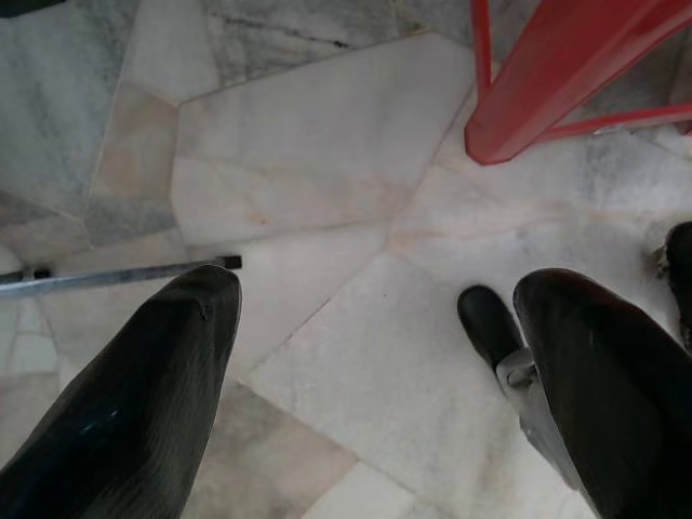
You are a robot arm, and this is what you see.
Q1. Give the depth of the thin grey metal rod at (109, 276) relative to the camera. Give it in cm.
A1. Roughly 57.8 cm.

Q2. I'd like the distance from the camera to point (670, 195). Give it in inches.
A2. Roughly 24.6 in.

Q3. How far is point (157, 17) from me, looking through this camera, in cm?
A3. Roughly 71.2 cm.

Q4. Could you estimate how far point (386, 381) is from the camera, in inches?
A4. Roughly 27.7 in.

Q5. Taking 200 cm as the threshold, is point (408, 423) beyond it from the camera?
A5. No.

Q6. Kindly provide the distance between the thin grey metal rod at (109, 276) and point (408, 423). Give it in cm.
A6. Roughly 49.1 cm.

